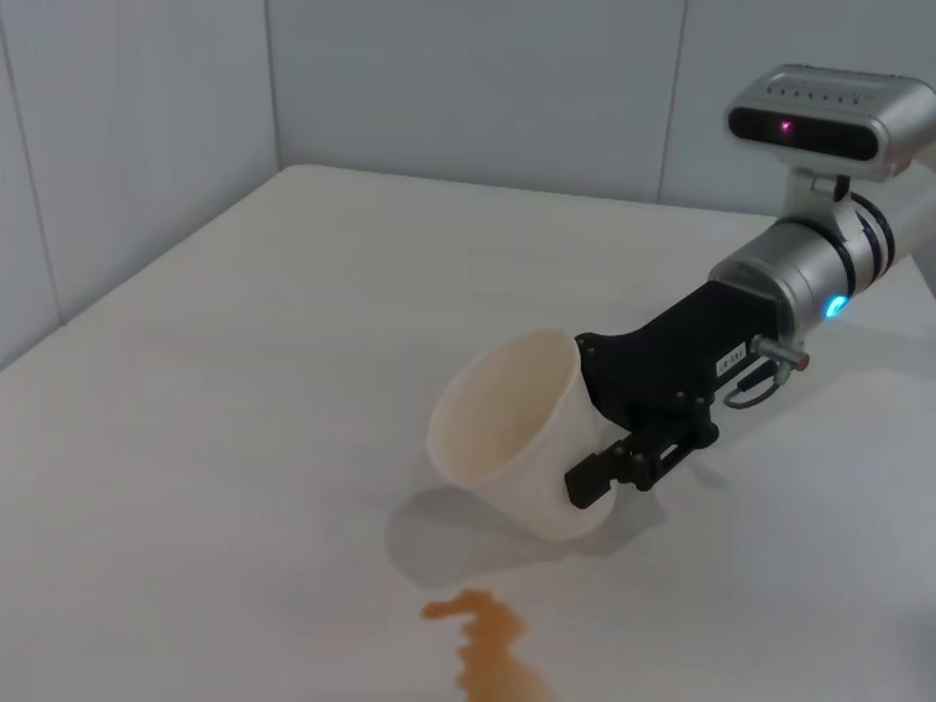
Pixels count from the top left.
Question: How wide is the cup @ (515, 420), for grasping purposes? (Unit: centimeters) Roughly is fine.
Answer: 7

Question: Guess how far the cup @ (515, 420) is from the lens. (Unit: centimeters) Roughly is fine.
Answer: 43

